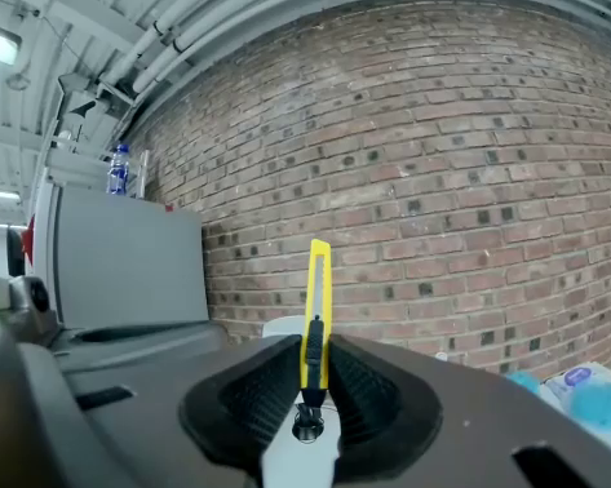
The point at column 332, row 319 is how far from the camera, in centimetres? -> 58
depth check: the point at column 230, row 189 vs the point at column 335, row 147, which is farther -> point at column 230, row 189
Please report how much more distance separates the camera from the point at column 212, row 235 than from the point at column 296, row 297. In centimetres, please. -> 16
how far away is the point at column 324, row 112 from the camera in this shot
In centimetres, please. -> 61
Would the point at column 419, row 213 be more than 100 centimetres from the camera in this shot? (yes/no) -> no
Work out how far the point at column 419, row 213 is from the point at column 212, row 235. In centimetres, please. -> 77
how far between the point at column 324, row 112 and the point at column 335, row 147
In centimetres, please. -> 15
